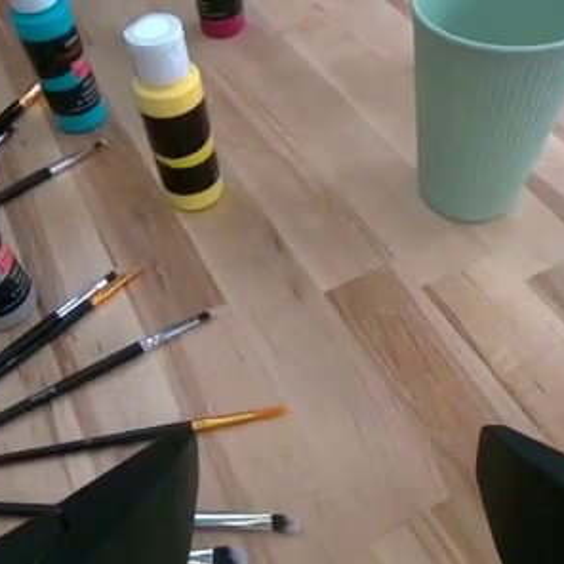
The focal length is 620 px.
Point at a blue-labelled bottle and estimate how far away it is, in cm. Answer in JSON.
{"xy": [90, 115], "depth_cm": 39.7}
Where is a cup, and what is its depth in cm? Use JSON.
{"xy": [509, 31], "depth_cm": 30.1}
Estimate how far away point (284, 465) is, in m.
0.264
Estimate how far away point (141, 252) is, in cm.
34.0
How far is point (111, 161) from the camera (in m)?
0.386
